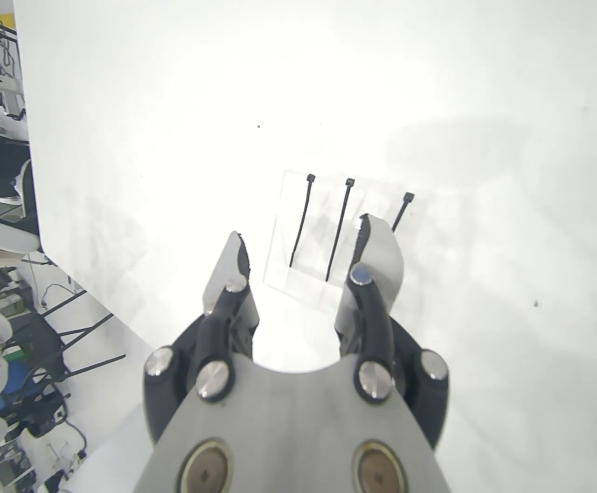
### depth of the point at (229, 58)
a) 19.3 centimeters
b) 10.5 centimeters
a)

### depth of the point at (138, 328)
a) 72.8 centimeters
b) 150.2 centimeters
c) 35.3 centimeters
c)

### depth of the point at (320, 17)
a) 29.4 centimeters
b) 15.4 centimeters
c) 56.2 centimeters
b)

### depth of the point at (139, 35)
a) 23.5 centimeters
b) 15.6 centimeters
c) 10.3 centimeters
a)

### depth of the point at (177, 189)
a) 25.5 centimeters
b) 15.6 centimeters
a)

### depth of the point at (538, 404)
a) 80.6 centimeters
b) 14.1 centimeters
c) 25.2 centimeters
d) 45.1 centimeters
b)

